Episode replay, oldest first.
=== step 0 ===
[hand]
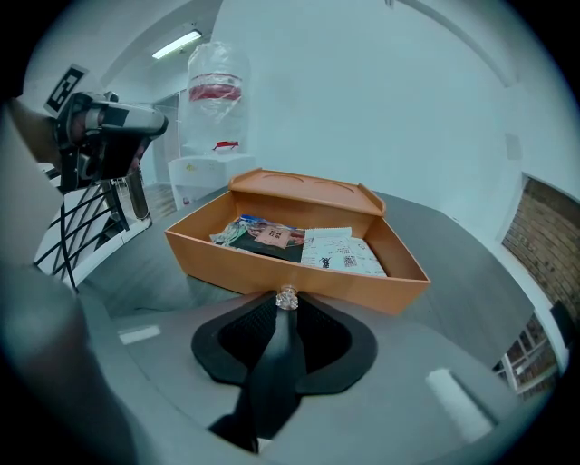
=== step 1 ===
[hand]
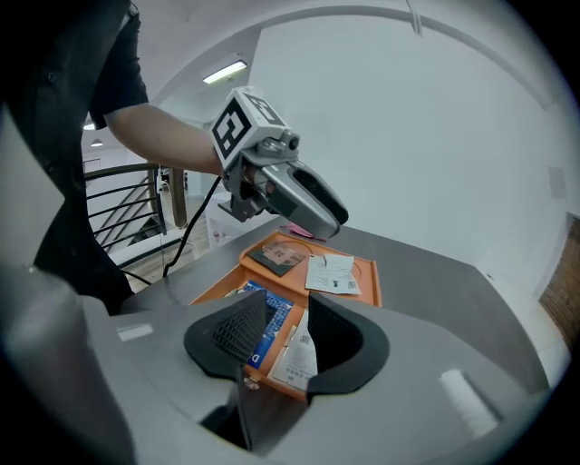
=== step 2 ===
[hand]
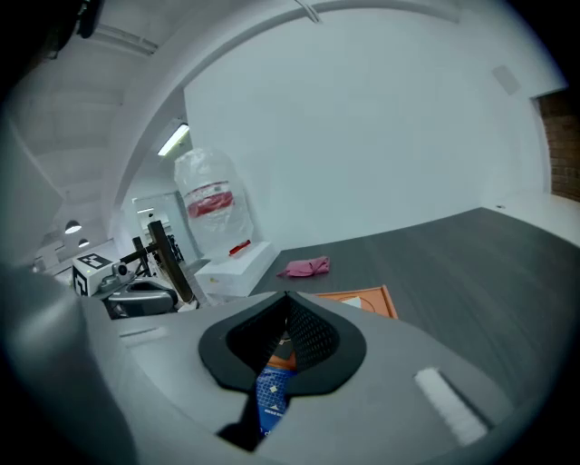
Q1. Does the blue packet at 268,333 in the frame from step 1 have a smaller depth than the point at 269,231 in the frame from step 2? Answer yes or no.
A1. yes

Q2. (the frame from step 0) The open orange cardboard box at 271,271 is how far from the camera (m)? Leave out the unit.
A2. 0.105

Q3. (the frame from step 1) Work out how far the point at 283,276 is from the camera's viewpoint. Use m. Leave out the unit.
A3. 0.211

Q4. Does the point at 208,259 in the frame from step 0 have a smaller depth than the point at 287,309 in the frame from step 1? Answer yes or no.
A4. yes

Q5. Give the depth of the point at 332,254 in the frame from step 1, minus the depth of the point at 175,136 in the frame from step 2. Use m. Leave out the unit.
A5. -1.515

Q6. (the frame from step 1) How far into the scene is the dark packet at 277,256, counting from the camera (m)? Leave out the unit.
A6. 0.249

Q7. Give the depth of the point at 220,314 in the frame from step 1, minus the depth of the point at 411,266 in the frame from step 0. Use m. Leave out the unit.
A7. -0.047

